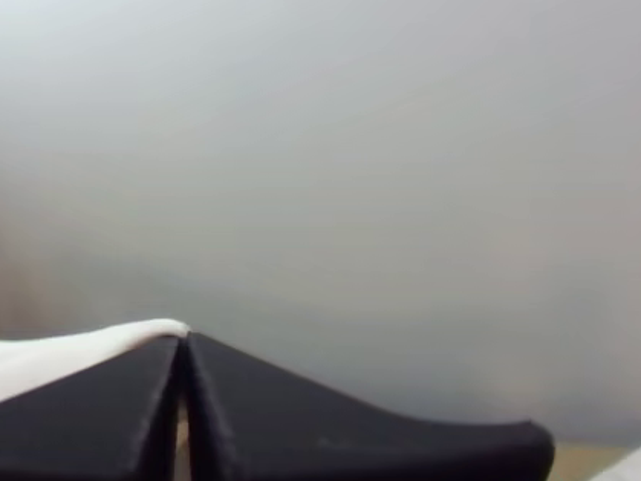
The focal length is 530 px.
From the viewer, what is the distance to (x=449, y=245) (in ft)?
2.266

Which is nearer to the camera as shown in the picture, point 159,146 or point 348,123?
point 348,123

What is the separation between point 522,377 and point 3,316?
4.036 feet

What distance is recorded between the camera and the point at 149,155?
816 millimetres

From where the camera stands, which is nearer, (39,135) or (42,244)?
(39,135)

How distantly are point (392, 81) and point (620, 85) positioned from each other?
0.291 m

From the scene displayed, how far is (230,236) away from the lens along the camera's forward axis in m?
0.817

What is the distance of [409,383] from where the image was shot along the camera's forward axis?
2.601ft

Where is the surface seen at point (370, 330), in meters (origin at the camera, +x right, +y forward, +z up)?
(0.079, 0.784, -0.133)

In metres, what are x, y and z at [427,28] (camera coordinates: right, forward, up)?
(0.139, 0.591, 0.248)

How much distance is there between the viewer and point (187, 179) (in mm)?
807

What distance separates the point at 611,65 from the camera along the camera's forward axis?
525 millimetres

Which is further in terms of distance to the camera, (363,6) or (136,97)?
(136,97)

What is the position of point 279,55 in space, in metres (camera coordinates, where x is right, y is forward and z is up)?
(-0.048, 0.673, 0.245)

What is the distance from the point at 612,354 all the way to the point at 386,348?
34.7 cm

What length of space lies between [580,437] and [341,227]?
505mm

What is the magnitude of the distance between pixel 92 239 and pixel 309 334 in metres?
0.462

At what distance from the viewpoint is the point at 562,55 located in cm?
54.4

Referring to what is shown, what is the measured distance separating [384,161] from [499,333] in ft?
0.947

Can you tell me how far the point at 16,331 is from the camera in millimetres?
1197

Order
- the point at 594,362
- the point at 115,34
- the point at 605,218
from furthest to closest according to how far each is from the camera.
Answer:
the point at 115,34
the point at 594,362
the point at 605,218

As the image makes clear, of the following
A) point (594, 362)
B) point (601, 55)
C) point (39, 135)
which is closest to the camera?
point (601, 55)

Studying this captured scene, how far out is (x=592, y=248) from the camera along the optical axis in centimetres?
61.7
